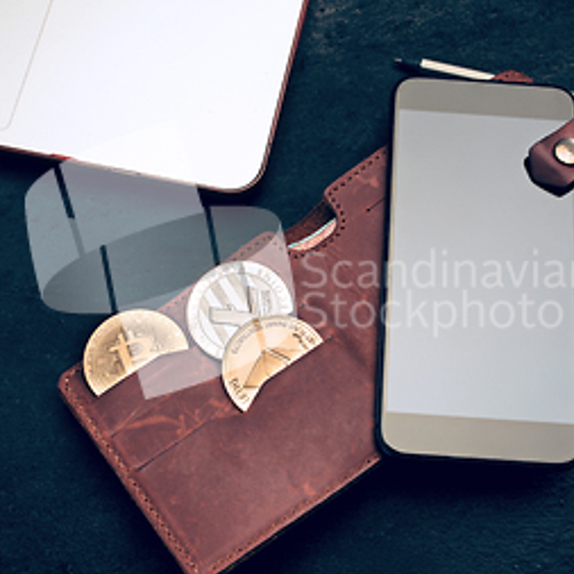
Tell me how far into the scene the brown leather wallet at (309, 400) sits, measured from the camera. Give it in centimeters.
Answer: Approx. 30.3 cm
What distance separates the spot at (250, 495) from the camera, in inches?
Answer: Approx. 11.7 in
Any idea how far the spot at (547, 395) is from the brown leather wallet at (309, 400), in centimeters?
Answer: Approx. 9.3 cm
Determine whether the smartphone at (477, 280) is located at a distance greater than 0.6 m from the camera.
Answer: No
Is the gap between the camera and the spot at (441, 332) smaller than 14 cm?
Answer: No
